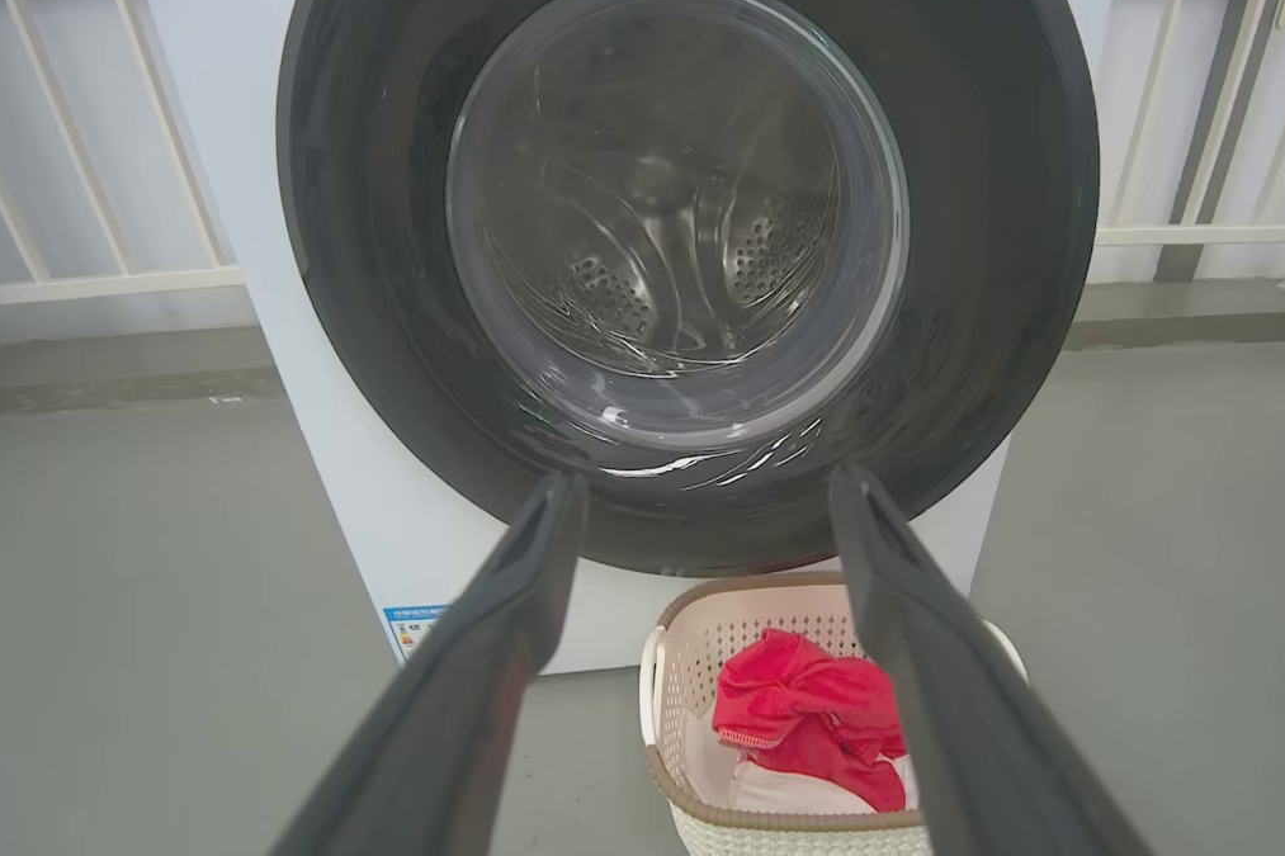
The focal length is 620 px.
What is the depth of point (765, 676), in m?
0.433
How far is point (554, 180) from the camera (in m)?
0.435
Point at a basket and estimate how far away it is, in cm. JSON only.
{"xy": [714, 619], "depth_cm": 57.7}
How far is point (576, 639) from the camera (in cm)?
60.9
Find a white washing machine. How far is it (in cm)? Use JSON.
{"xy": [652, 194], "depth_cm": 45.0}
